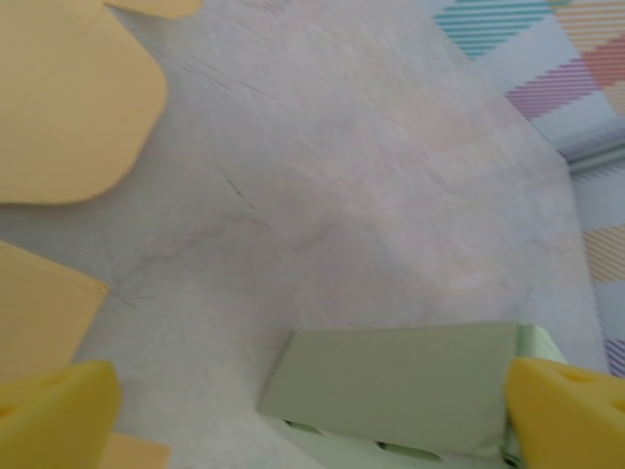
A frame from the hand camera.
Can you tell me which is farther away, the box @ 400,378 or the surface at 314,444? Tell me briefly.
Looks like the surface at 314,444.

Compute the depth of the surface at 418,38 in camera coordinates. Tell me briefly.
Approximately 346 millimeters.

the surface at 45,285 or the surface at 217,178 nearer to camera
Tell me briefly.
Going with the surface at 45,285.

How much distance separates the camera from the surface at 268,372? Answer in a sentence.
It's about 165 millimeters away.

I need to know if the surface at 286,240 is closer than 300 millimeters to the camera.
Yep.

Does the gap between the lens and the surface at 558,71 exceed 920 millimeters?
Nope.

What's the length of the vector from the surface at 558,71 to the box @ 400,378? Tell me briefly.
About 510 millimeters.

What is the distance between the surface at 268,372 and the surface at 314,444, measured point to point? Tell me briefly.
~34 millimeters

